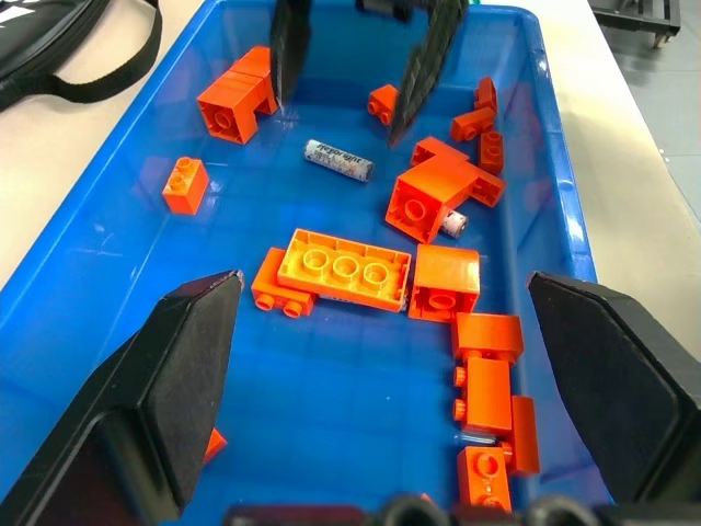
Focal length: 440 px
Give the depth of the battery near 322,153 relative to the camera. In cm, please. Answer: about 26.9cm
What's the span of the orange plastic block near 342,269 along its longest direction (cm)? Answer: about 5.9cm
